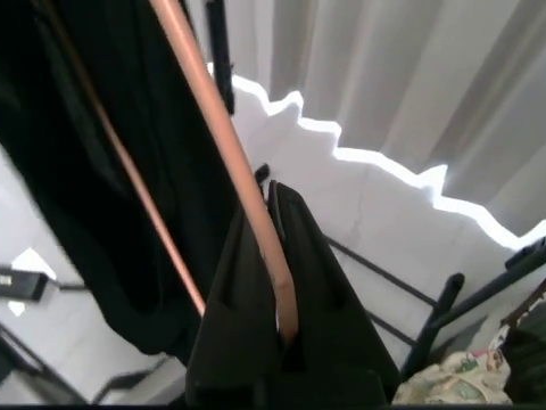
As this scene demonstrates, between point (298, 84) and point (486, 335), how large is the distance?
985 millimetres

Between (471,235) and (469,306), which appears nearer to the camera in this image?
(469,306)

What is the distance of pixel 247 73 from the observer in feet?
4.776

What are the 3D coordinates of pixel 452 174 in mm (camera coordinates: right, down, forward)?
(553, -95, 1203)

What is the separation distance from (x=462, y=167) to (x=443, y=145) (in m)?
0.090

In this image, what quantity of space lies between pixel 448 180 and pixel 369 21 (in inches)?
22.01

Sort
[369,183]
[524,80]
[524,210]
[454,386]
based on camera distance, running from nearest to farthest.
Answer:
[454,386] < [524,80] < [524,210] < [369,183]

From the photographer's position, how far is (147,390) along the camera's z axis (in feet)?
2.580

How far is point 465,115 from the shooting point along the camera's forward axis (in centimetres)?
103.7

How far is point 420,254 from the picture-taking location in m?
1.241

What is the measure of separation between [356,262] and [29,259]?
1.098 meters

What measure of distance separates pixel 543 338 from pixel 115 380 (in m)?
1.077

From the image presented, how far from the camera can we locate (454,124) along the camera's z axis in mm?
1076

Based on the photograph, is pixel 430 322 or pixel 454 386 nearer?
pixel 454 386

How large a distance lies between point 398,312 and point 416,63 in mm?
715

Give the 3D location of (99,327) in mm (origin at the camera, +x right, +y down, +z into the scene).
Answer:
(-531, 373, 1068)

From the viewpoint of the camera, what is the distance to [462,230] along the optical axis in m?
1.280

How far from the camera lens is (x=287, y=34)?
1204 millimetres

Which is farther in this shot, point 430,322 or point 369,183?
point 369,183

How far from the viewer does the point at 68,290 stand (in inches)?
43.81

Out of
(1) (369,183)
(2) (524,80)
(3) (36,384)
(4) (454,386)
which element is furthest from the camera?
(1) (369,183)

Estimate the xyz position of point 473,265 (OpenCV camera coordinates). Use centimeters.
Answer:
(62.8, 19.2, 122.1)

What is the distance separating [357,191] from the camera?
53.07 inches
